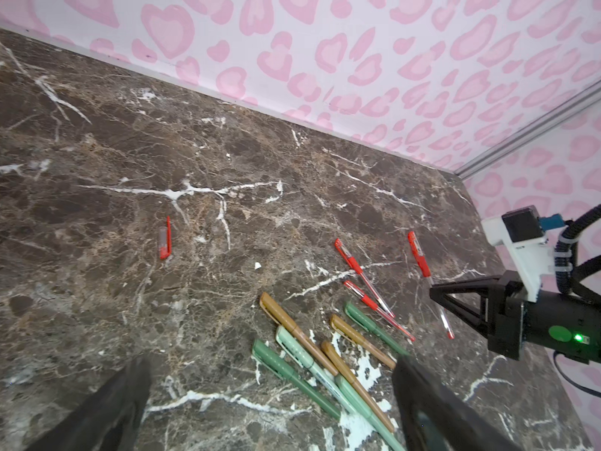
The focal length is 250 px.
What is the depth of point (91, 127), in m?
0.320
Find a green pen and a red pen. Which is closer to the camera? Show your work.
Green pen: pixel (269, 359), depth ≈ 29.1 cm
Red pen: pixel (349, 284), depth ≈ 39.9 cm
Compare the depths: 29.1 < 39.9
Answer: green pen
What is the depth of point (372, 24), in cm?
41.8
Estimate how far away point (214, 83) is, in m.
0.466
